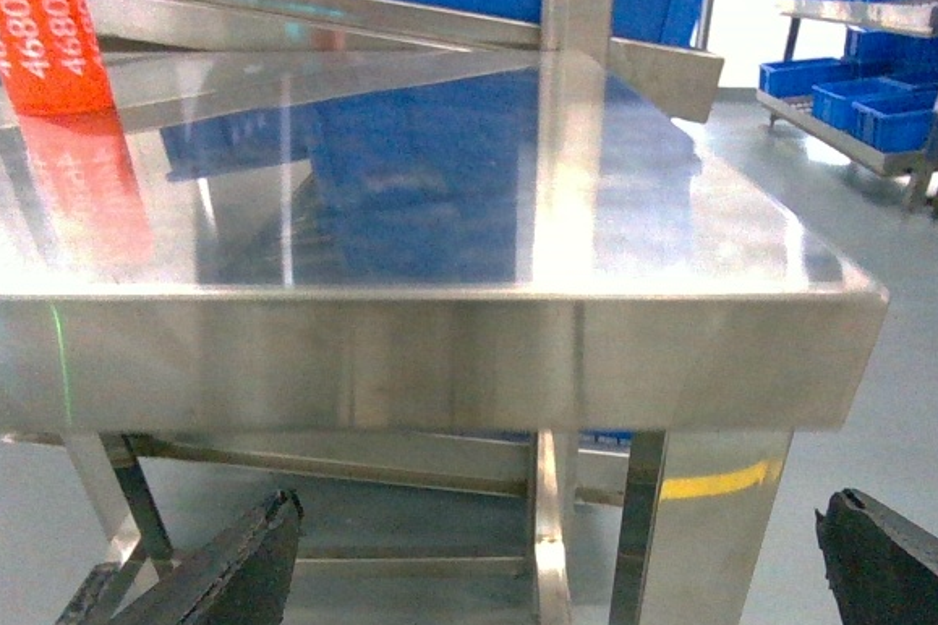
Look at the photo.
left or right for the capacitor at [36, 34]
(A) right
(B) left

B

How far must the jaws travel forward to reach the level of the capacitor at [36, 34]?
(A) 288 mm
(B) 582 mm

A

